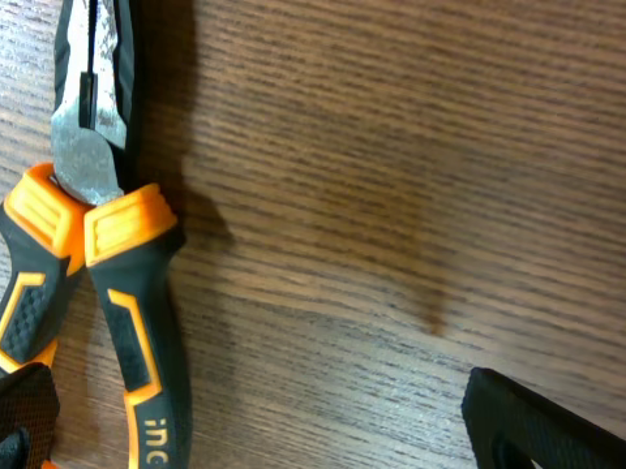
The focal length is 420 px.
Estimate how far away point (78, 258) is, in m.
0.098
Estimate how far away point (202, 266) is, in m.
0.112
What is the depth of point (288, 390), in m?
0.120
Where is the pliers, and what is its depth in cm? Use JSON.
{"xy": [80, 219], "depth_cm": 9.3}
